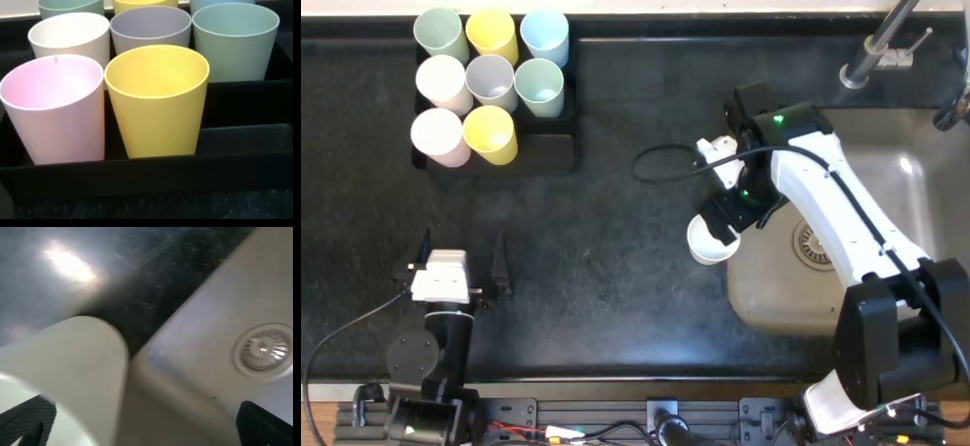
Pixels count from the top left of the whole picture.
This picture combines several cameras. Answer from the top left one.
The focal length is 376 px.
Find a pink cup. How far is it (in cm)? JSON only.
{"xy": [52, 110], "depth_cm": 25.1}
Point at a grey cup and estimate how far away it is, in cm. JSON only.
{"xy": [151, 28], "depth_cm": 38.6}
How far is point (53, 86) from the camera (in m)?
0.311
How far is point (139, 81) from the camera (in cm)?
31.6
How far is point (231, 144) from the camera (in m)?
0.338
